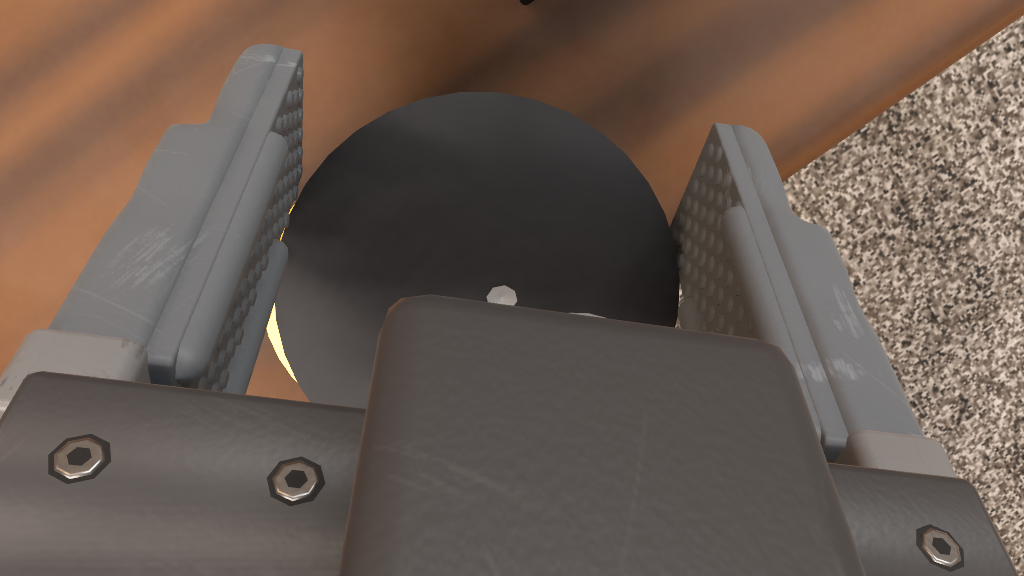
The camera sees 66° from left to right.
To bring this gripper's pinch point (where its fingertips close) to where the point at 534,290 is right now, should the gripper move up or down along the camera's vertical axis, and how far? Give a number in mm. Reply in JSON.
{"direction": "down", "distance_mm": 28}

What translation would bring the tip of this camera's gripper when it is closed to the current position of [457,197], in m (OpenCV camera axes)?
(-0.009, 0.010, -0.005)

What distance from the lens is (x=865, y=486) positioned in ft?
0.261

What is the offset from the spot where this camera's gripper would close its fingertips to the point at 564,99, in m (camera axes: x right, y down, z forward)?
(0.015, -0.021, 0.047)

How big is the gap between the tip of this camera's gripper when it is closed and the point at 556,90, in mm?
53

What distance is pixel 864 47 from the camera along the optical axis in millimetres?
206

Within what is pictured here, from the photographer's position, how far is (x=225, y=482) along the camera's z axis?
0.067m

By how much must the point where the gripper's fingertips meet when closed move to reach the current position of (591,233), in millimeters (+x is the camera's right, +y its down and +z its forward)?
(17, 17, -2)

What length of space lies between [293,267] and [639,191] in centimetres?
6.8

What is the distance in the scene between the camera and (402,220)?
15.1 centimetres

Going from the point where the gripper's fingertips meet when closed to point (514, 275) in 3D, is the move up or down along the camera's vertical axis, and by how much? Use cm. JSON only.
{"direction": "down", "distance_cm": 2.5}

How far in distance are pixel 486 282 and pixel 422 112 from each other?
0.035 meters

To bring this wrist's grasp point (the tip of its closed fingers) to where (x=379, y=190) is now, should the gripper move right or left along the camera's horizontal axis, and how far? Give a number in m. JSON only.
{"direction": "left", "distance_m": 0.023}

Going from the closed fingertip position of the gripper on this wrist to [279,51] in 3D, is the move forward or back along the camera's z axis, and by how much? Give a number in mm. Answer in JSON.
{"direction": "back", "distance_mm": 18}

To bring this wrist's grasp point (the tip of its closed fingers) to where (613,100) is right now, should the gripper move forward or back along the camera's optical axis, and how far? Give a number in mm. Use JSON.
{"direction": "forward", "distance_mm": 48}

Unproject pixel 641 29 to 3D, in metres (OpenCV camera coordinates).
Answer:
(0.033, -0.066, 0.200)

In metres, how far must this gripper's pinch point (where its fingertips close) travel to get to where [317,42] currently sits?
0.069

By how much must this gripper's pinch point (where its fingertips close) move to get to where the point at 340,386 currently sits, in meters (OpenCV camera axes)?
(-0.032, 0.047, 0.001)

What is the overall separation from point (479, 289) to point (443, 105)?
0.036 metres

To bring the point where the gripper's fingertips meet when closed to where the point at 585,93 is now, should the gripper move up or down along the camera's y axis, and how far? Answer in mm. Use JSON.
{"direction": "up", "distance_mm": 22}
